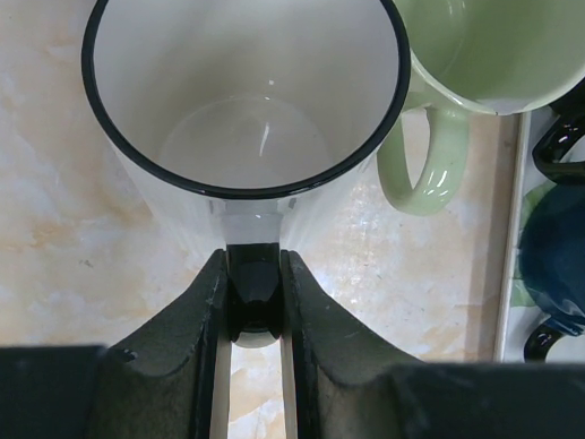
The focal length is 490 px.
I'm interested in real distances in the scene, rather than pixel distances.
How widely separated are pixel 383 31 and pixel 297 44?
41 millimetres

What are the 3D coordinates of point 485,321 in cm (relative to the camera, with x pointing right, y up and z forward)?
(10.9, -5.8, 28.7)

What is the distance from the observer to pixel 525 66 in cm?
19.0

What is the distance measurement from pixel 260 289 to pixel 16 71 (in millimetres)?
163

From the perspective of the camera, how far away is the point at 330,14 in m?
0.154

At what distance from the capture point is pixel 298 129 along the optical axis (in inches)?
7.83

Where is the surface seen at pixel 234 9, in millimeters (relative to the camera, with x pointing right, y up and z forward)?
(-20, 72, 163)

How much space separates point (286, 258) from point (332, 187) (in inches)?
0.96

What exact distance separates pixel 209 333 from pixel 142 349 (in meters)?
0.013

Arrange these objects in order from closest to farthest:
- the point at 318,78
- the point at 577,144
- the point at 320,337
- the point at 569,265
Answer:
the point at 320,337
the point at 318,78
the point at 569,265
the point at 577,144

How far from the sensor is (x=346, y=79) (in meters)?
0.162

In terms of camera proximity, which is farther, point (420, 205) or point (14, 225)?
point (14, 225)

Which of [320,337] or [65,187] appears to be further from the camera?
[65,187]

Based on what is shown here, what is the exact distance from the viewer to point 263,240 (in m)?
0.132

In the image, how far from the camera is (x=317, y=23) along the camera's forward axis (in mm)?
160

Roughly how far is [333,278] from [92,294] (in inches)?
4.79

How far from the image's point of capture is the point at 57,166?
0.217m

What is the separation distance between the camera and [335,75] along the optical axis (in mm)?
167

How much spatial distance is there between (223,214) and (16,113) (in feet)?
0.471

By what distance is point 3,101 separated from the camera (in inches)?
8.10

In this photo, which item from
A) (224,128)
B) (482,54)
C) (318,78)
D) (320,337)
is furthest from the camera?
(482,54)

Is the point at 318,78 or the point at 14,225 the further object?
the point at 14,225

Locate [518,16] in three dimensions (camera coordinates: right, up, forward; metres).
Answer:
(0.093, 0.084, 0.204)
